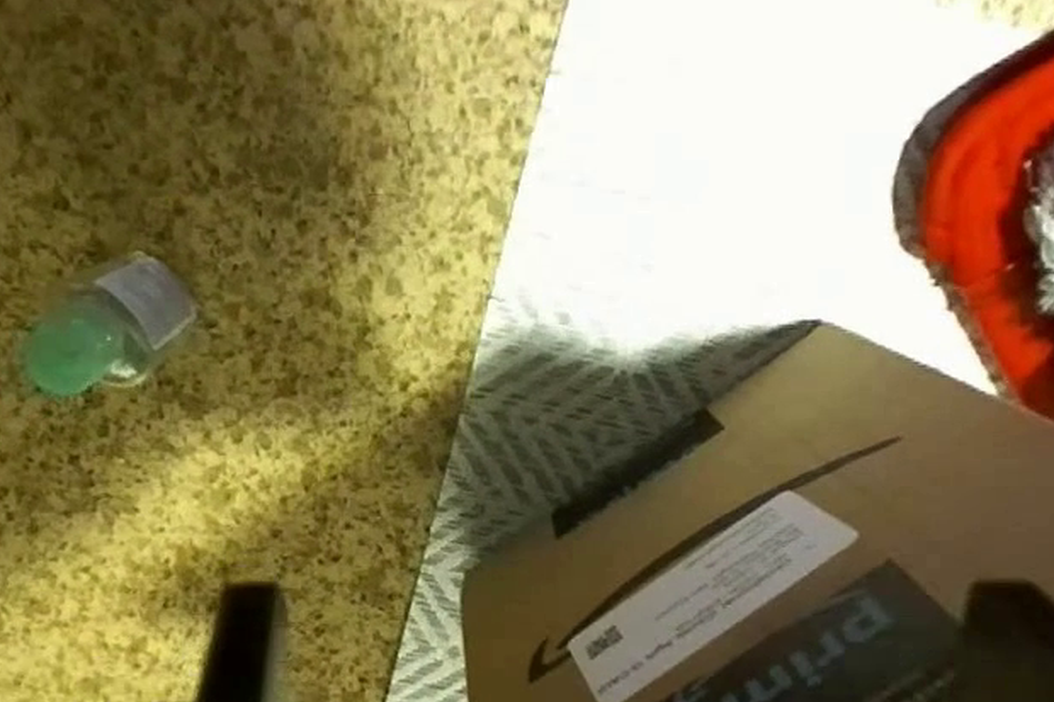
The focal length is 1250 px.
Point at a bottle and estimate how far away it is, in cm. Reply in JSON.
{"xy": [106, 332], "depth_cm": 37.3}
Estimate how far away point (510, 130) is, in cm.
44.1
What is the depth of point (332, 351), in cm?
46.9
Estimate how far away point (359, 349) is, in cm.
46.8
